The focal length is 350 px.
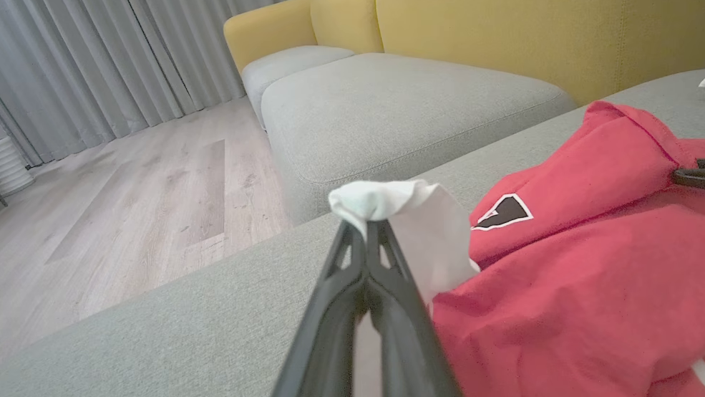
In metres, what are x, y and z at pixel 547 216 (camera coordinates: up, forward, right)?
(-0.011, 0.218, 0.124)

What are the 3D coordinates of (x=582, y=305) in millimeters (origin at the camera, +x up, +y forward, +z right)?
(-52, 164, 111)

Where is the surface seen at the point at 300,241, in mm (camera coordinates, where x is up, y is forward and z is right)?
(-44, 357, -52)

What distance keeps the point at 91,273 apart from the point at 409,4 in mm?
1425

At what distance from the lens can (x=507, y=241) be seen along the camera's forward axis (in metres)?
0.216

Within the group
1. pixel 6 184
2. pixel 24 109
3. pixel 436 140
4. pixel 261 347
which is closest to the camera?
pixel 261 347

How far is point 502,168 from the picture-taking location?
0.368 metres

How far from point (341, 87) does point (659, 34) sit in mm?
672

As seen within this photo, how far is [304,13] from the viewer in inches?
96.21

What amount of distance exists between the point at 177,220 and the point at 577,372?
1.431 meters

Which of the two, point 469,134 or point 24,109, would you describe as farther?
point 24,109

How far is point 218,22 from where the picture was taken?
3.073 m

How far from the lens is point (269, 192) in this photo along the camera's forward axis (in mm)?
1366

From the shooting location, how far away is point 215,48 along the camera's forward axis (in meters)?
3.148

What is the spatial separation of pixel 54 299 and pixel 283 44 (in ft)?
6.747

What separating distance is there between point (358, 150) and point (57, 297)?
1.149m

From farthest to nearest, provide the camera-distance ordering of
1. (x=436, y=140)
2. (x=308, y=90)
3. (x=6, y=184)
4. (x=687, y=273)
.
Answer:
1. (x=6, y=184)
2. (x=308, y=90)
3. (x=436, y=140)
4. (x=687, y=273)

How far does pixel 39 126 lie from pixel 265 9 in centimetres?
224.1

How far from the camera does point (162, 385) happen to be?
0.241 metres

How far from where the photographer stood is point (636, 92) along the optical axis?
46.6 cm

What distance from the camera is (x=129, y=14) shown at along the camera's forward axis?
2.861 metres

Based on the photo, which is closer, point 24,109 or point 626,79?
point 626,79

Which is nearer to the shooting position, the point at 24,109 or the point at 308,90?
the point at 308,90
